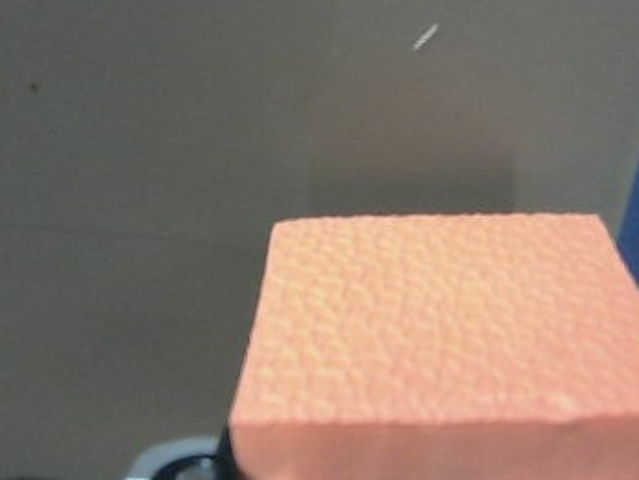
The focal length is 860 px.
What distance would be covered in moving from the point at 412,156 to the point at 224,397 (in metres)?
0.068

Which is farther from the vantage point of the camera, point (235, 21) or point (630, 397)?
point (235, 21)

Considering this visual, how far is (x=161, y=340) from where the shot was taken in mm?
187

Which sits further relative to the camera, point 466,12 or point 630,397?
point 466,12

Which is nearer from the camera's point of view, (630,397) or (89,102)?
(630,397)

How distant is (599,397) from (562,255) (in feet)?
0.125

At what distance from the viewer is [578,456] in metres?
0.116

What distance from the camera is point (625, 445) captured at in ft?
0.378

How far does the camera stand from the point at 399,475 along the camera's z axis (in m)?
0.118

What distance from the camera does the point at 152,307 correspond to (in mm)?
183

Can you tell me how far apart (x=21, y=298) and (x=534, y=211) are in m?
0.106

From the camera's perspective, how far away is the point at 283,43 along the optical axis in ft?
0.520

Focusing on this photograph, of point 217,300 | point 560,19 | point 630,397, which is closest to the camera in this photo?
point 630,397

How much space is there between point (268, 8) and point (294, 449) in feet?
0.263

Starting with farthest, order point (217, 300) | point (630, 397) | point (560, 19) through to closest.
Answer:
point (217, 300), point (560, 19), point (630, 397)

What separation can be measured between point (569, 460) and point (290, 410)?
0.124 feet

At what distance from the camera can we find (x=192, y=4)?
156 mm

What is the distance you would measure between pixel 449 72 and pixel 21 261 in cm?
9.4

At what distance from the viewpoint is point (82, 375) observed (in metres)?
0.191

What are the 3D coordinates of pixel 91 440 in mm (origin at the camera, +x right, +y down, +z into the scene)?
(-50, 44, 198)

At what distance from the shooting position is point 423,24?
0.511ft

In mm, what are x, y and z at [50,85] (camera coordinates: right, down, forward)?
(-50, -29, 164)

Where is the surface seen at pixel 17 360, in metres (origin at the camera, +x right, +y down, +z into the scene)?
(-0.064, 0.025, 0.190)
